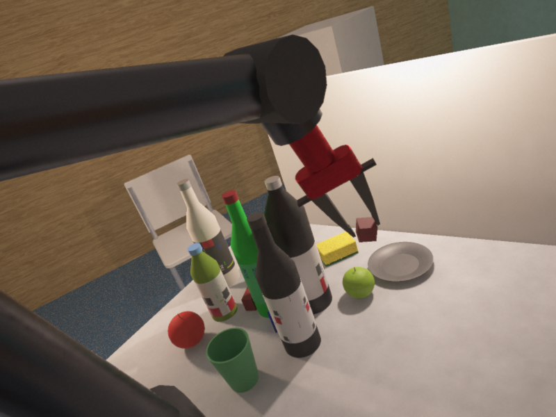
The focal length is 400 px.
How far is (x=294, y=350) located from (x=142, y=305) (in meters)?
2.190

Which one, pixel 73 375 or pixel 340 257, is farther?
pixel 340 257

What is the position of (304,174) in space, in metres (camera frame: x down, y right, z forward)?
(-0.050, 0.039, 0.576)

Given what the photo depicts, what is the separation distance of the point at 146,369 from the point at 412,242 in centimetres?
67.2

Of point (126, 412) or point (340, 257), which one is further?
point (340, 257)

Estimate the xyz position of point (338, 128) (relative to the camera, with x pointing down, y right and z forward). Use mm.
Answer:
(-239, 183, 1199)

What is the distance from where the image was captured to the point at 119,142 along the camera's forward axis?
35.8 centimetres

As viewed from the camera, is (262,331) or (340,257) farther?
(340,257)

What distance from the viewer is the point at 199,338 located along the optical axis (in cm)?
86.9

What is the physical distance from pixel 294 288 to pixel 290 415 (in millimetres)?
210

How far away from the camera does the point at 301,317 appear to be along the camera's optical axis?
73.3 centimetres

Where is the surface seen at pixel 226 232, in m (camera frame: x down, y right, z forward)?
(0.135, -0.291, 2.241)

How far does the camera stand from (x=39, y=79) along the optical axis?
0.318m

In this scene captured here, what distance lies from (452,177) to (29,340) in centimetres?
102.9

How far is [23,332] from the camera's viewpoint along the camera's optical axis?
319 millimetres

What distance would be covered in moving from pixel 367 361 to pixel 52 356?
21.27 inches

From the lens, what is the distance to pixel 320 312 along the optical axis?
86.3 cm

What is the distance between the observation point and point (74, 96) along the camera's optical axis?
12.61 inches

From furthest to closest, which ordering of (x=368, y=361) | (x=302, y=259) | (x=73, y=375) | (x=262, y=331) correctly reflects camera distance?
(x=262, y=331) → (x=302, y=259) → (x=368, y=361) → (x=73, y=375)

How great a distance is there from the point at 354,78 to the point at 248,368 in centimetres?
78.3

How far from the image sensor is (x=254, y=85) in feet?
1.447

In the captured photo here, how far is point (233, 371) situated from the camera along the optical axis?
2.307 ft

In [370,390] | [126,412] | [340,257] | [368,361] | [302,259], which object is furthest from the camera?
[340,257]
